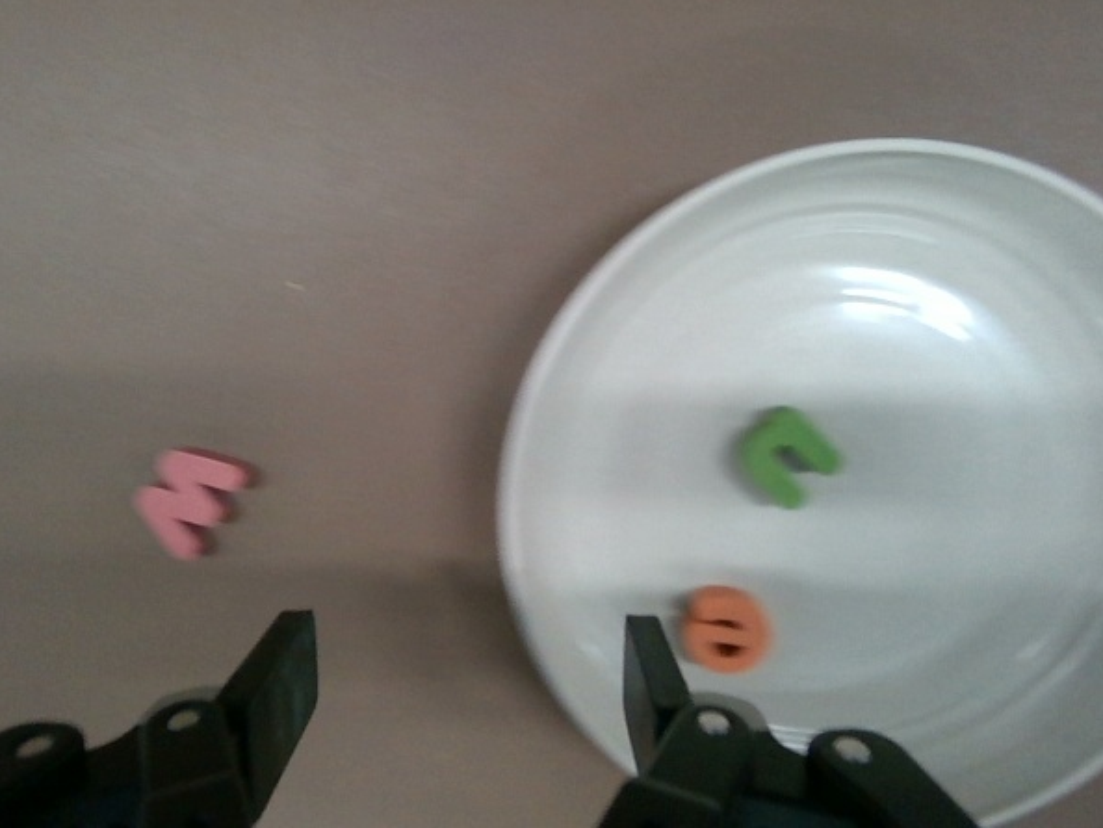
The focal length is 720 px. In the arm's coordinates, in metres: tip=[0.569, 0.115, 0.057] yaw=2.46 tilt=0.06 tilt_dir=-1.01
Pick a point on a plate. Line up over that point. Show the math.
Plate: at (901, 290)
Where the gripper would land: (495, 555)
Gap right in the image ≈ 0.118 m
Gap up in the image ≈ 0.082 m
Image right, in the arm's axes = (cos(yaw), sin(yaw)) = (cos(2.46), sin(2.46)) = (-0.777, 0.630)
Image up, in the arm's axes = (-sin(yaw), cos(yaw)) = (-0.630, -0.777)
Move = gap right * image right + gap up * image up = 0.118 * (-0.777, 0.630) + 0.082 * (-0.630, -0.777) = (-0.143, 0.011) m
Target = tip + move = (0.569, 0.115) + (-0.143, 0.011) = (0.426, 0.126) m
Distance to move = sqrt((-0.143)^2 + 0.011^2) = 0.143 m
Lined up before moving (within 0.02 m)? 0.143 >= 0.02, so no
